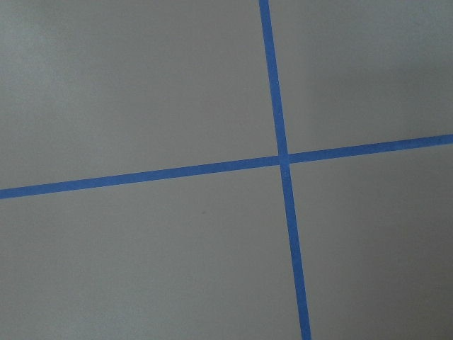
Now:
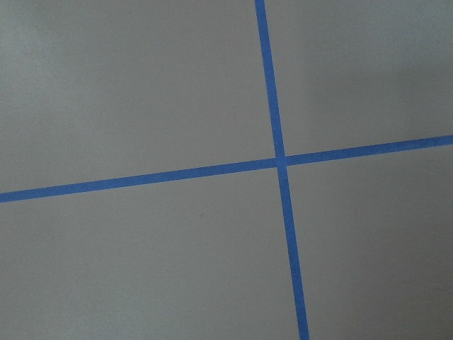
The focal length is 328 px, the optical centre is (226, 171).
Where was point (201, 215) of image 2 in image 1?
[203, 213]
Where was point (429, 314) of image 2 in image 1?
[432, 313]
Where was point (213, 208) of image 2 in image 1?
[215, 206]
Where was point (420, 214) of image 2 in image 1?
[422, 213]
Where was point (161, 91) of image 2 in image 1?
[163, 87]
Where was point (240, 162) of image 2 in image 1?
[243, 160]
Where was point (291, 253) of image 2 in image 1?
[293, 251]
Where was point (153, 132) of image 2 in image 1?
[156, 128]
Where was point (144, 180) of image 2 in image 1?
[146, 177]
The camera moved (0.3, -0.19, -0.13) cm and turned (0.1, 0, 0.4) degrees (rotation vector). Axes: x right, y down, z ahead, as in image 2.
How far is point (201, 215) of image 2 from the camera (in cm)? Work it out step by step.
Match in image 1: (203, 213)
Lens distortion: small
Without the rotation = (203, 213) rotated by (-0.1, 0, -0.4) degrees = (203, 214)
Parallax in x = 203 − 201 = 2 px, too small to triangulate
Depth ≈ 35.1 cm
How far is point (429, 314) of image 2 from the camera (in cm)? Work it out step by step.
Match in image 1: (432, 313)
Lens distortion: small
Without the rotation = (432, 313) rotated by (-0.1, 0, -0.4) degrees = (433, 312)
Parallax in x = 433 − 429 = 4 px, too small to triangulate
Depth ≈ 34.5 cm
